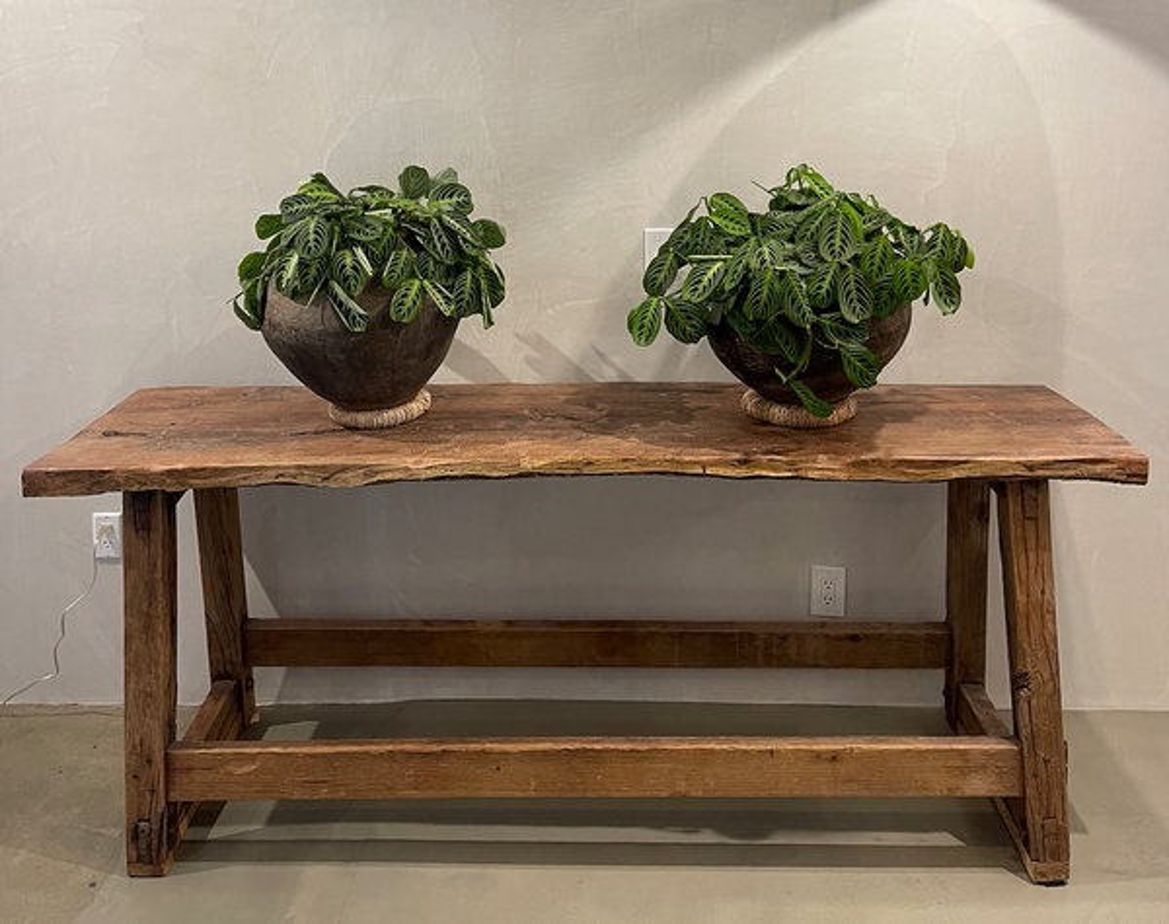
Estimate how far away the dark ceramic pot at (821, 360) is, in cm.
180.9
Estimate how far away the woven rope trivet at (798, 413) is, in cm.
186.1
